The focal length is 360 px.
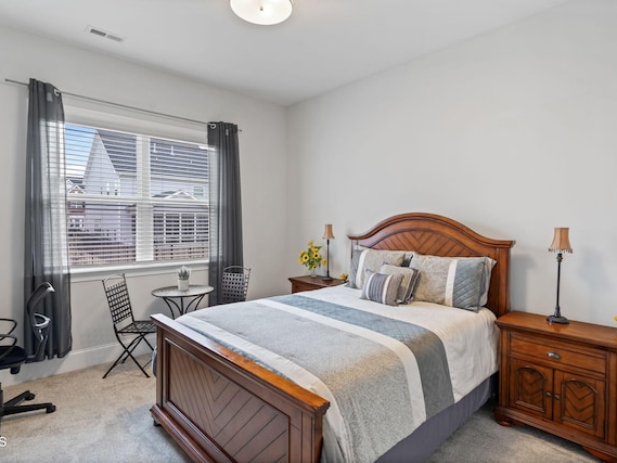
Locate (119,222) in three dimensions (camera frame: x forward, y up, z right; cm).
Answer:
(364, 9, -188)

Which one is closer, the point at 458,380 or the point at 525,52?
the point at 458,380

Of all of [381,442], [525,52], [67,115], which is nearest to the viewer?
[381,442]

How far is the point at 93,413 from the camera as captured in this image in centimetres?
255

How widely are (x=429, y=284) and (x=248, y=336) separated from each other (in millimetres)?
1474

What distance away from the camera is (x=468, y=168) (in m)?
3.01

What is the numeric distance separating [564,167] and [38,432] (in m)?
3.93

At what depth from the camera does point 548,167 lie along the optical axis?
2.57m

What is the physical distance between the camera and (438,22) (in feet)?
8.96

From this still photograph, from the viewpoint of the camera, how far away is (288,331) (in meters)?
2.03

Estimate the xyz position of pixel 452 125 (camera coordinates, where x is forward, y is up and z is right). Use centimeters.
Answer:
(312, 93, 127)

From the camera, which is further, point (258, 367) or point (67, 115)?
point (67, 115)

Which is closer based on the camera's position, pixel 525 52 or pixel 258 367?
pixel 258 367

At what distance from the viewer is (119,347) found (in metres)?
3.55

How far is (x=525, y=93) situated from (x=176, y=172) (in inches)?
134

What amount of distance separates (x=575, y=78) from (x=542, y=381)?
205 centimetres

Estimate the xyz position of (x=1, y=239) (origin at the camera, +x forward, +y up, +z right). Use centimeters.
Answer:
(293, -6, -245)

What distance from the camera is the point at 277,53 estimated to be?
3284 millimetres

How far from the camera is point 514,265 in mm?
2748

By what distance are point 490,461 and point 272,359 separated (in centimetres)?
143

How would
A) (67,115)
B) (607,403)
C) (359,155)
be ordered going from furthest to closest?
1. (359,155)
2. (67,115)
3. (607,403)

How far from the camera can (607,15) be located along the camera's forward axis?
2.32 metres

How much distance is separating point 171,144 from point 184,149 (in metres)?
0.15
